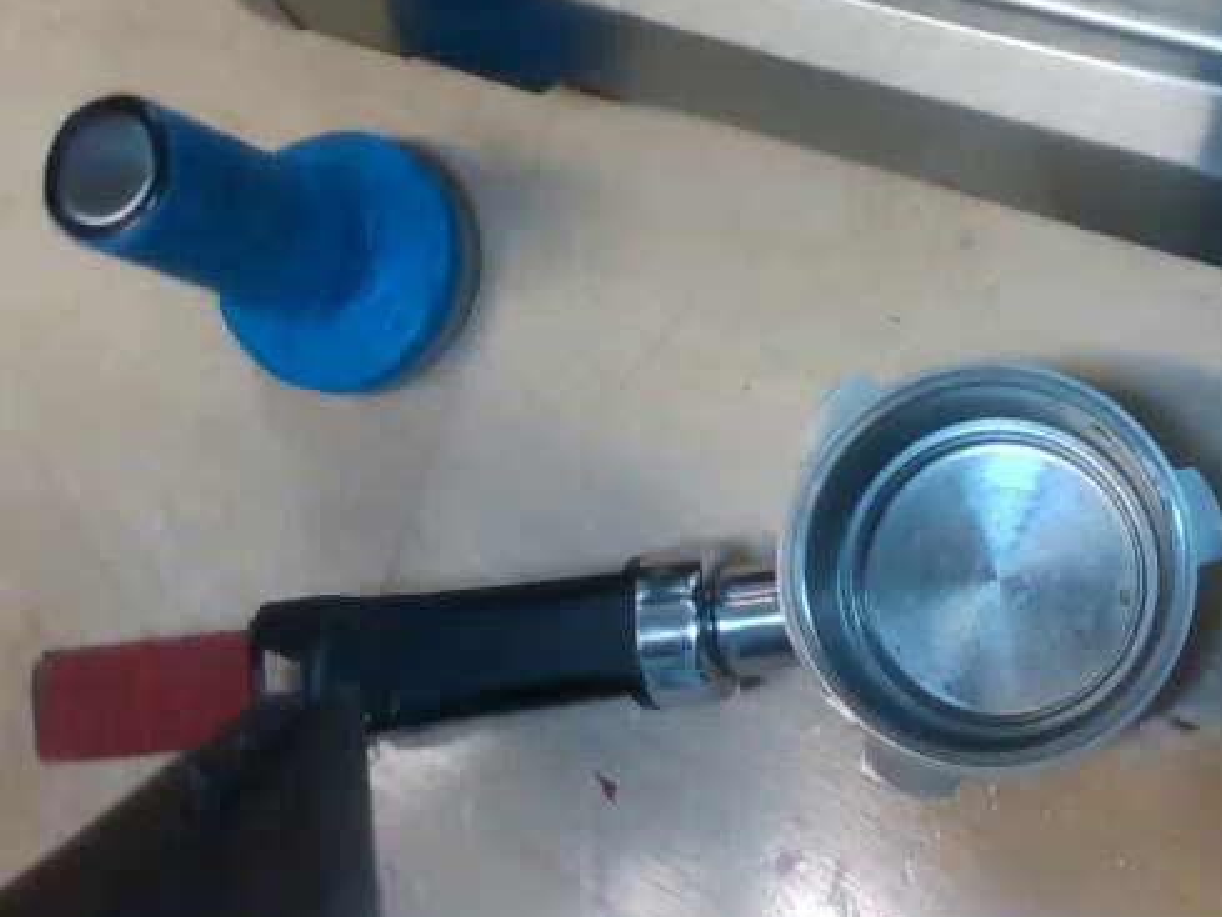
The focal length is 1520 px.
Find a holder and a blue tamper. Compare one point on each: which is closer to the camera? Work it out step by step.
Holder: pixel (1000, 578), depth ≈ 23.4 cm
Blue tamper: pixel (326, 263), depth ≈ 27.1 cm
Comparison: 23.4 < 27.1
Closer: holder
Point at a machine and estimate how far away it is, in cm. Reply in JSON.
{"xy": [1000, 41], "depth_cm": 21.2}
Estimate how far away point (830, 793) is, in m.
0.26
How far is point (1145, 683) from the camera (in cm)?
21.6
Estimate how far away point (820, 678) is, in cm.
22.0
